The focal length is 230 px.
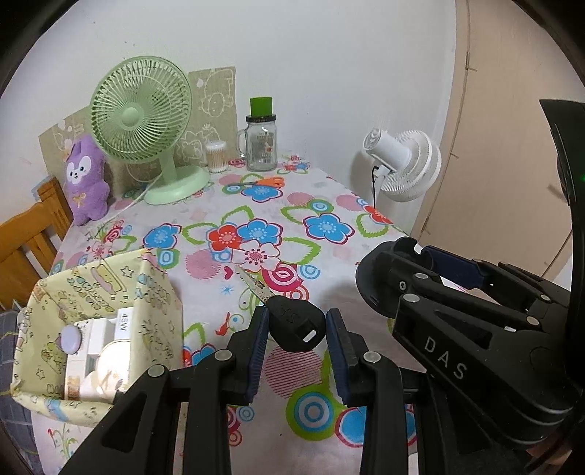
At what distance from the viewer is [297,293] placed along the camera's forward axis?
270 millimetres

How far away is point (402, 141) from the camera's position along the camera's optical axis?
68.5cm

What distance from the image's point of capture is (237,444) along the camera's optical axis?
0.143 m

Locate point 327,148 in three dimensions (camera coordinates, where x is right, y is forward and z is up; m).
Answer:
(0.115, 0.729, 0.381)

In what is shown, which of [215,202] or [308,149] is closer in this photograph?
[215,202]

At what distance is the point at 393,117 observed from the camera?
74.4cm

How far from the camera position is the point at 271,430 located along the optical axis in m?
0.156

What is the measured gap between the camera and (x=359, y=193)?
3.120 feet

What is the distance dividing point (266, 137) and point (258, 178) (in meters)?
0.102

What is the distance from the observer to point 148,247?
0.320 meters

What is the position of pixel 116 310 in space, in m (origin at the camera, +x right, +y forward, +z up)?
(-0.212, 0.201, -0.066)

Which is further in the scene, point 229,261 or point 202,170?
point 202,170

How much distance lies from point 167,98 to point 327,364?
1.470 ft

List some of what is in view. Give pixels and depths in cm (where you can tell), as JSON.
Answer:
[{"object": "pale green fan", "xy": [141, 110], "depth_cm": 24.8}, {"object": "tablecloth", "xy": [329, 204], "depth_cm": 42.2}, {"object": "green-capped clear jar", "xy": [261, 140]}, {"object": "purple plush toy", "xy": [85, 179]}, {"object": "key", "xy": [296, 323], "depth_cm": 11.4}]

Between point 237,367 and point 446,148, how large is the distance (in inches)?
51.91

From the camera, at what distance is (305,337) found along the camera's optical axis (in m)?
0.112

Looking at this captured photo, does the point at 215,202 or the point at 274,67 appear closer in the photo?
the point at 215,202

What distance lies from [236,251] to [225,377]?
0.867 ft
